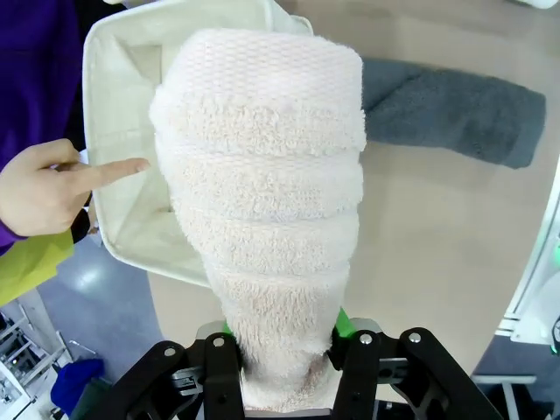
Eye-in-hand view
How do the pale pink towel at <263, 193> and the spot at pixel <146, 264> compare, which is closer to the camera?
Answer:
the pale pink towel at <263, 193>
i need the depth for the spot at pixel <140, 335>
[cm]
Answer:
approximately 210 centimetres
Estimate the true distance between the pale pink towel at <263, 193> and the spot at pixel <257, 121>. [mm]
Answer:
approximately 19 millimetres
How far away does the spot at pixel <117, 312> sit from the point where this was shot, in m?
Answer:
approximately 2.09 metres
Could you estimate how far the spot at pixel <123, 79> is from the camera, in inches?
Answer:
approximately 13 inches
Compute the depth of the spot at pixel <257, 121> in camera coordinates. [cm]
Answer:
approximately 8 centimetres
